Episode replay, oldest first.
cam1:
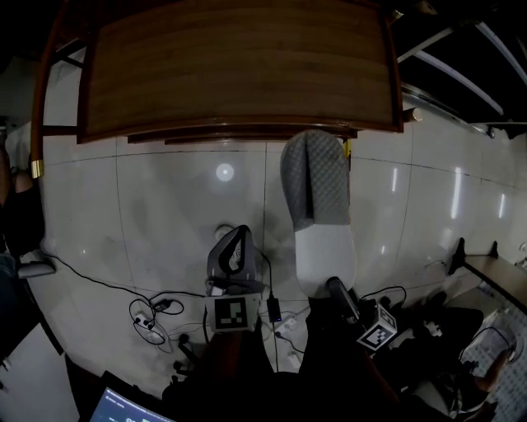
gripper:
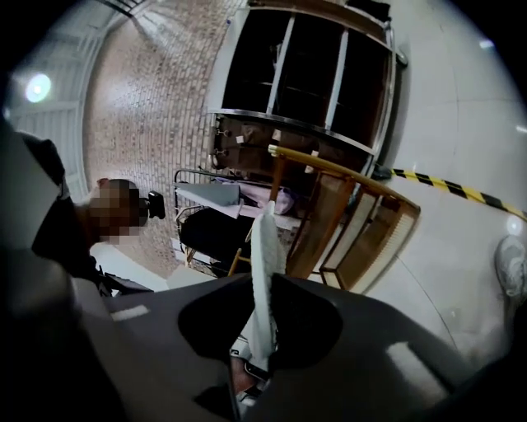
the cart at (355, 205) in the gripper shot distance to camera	64.1 cm
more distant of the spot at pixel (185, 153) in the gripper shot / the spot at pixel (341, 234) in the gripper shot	the spot at pixel (185, 153) in the gripper shot
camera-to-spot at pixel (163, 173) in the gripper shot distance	115.4 cm
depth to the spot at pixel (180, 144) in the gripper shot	102.1 cm
